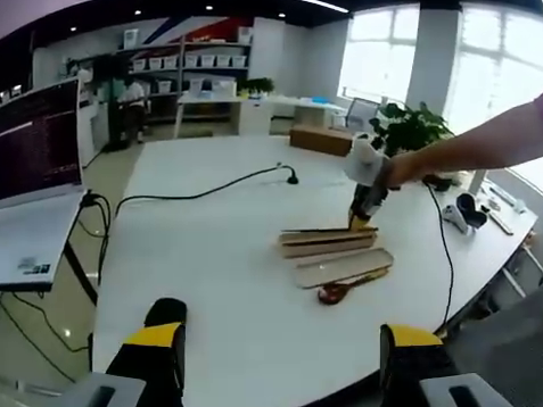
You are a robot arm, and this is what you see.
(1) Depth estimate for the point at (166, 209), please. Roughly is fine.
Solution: Somewhere near 60 centimeters.
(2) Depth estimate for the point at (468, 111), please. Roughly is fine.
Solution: Somewhere near 199 centimeters.
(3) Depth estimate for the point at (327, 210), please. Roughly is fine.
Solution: Somewhere near 66 centimeters.
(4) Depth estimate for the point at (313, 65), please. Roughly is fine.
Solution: Somewhere near 522 centimeters.
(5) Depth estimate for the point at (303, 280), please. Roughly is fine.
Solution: Somewhere near 42 centimeters.
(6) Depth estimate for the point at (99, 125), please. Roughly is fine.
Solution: Somewhere near 343 centimeters.
